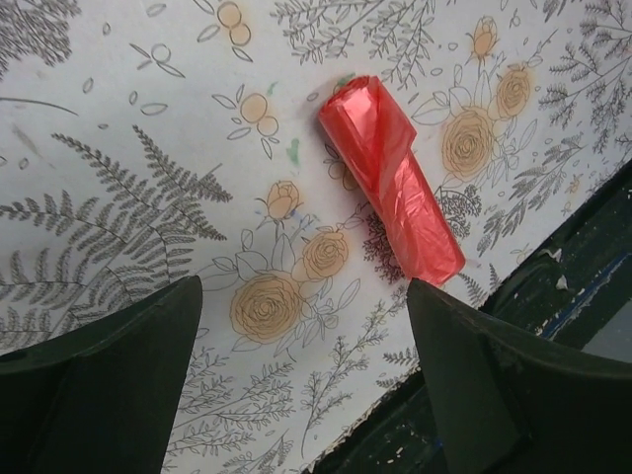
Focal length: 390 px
Q1. Which way is the red stick block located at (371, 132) from the gripper, left or right?
A1. right

Q2. How far forward along the tool axis does the red stick block sit relative to the gripper's fingertips?
A2. 6.4 centimeters

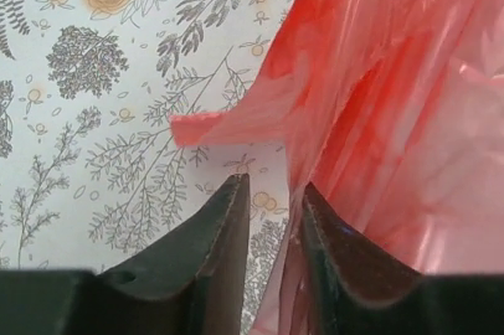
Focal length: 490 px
Q3. Which way is the trash bag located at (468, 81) from the gripper, left or right?
A3. right

Q4. How far forward along the tool axis does the trash bag sit relative to the gripper's fingertips?
A4. 7.6 centimeters

